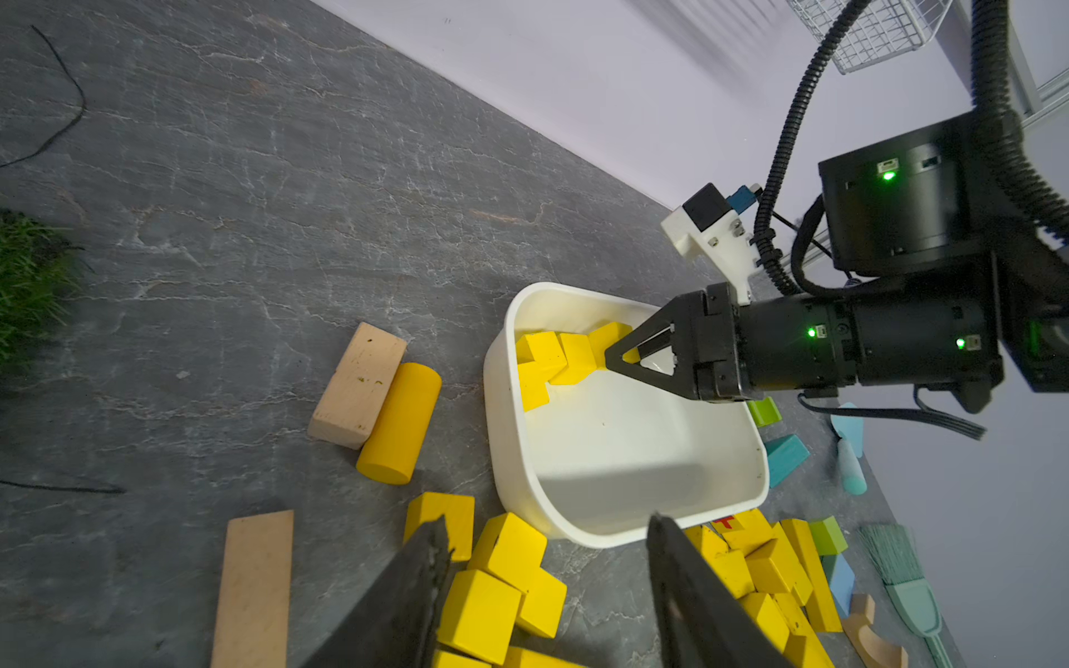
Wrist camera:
> What's the z-distance of the smooth white plastic tub at (621, 453) from the camera?
13 inches
> Hey, how wide's the yellow cylinder at (391, 448)?
1 inch
> Please identify which of the yellow cylinder at (391, 448) and the green block at (825, 530) is nearest the camera.
the yellow cylinder
